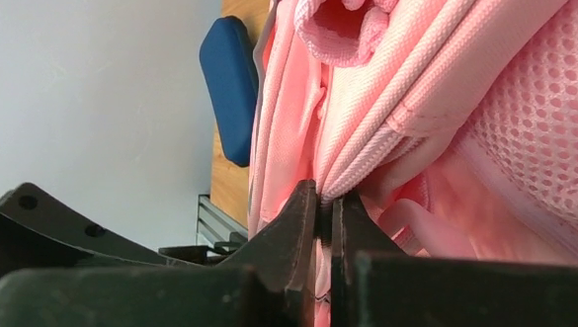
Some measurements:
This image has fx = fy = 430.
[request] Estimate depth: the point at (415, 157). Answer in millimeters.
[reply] 113mm, roughly.
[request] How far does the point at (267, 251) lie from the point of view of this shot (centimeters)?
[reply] About 8.7cm.
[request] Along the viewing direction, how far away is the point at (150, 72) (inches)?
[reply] Maybe 29.4in.
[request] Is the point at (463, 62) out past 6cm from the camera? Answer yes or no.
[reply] Yes.
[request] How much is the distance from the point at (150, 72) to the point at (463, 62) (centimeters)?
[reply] 72.6cm or so.
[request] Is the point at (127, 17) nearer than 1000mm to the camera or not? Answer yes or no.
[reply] Yes.
